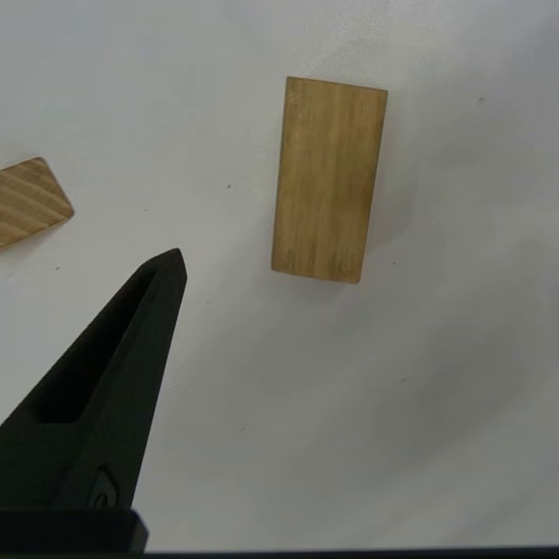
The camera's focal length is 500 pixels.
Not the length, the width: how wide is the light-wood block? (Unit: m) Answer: ~0.029 metres.
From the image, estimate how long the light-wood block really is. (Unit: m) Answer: ~0.058 metres.
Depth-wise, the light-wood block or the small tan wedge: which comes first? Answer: The light-wood block.
